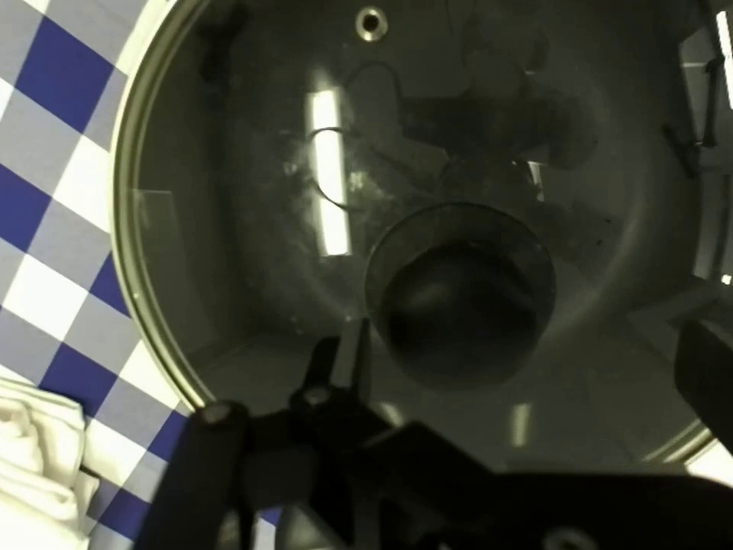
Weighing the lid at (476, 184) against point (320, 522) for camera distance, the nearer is point (320, 522).
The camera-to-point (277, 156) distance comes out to 29 cm.
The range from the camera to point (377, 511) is 10 cm.
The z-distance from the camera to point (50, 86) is 31 cm.
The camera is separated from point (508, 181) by 28 cm.
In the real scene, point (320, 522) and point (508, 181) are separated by 21 cm, point to point.
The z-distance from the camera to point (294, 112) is 28 cm.
